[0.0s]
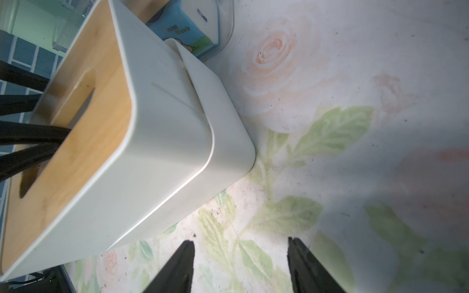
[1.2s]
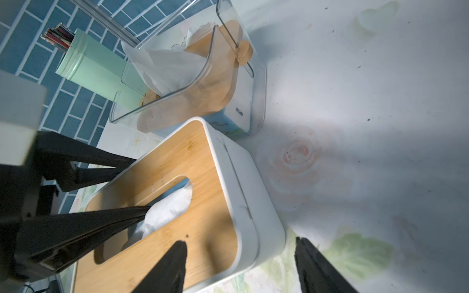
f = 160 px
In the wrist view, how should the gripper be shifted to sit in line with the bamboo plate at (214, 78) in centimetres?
left 2.2cm, then up 7.6cm
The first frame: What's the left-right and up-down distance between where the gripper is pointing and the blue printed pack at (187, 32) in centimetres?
left 5.3cm, then up 11.4cm
